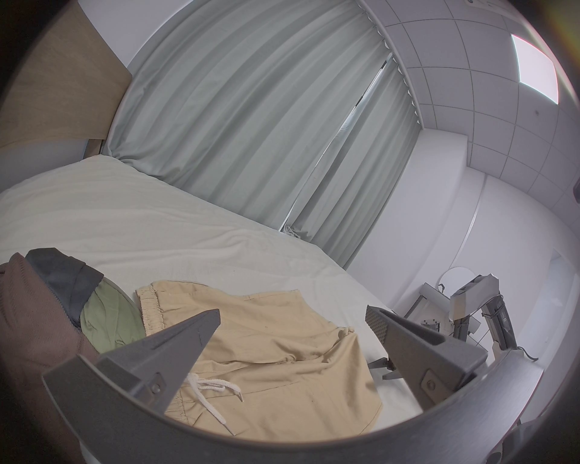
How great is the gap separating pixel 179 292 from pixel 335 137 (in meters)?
1.50

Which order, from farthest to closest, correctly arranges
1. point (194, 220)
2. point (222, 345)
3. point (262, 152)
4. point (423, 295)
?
1. point (423, 295)
2. point (262, 152)
3. point (194, 220)
4. point (222, 345)

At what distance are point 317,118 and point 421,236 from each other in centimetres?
187.4

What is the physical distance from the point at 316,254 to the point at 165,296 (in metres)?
1.21

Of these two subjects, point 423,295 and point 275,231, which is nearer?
point 275,231

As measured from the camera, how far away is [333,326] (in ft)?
1.47

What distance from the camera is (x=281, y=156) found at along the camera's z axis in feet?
3.58

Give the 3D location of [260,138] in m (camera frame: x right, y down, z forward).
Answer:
(-0.196, -0.639, 0.956)

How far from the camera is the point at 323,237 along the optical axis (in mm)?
1768

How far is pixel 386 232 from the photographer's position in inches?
77.18

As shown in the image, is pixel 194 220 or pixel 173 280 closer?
pixel 173 280

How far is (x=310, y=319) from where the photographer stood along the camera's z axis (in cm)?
43.0

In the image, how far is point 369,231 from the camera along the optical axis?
209.9 cm

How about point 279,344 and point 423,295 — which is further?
point 423,295

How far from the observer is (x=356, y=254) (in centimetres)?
214.9

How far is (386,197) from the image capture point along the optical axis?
1965 millimetres

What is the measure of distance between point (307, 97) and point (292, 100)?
0.14m

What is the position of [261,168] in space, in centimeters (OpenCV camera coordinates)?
(-20.3, -45.8, 106.4)

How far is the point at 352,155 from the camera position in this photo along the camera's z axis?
53.20 inches

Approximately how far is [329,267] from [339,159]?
97.3 cm

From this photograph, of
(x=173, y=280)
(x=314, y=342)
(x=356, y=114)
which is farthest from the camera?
(x=356, y=114)

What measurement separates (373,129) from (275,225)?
1418 millimetres

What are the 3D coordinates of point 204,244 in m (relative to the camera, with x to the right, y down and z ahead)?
(-0.284, 0.039, 0.479)
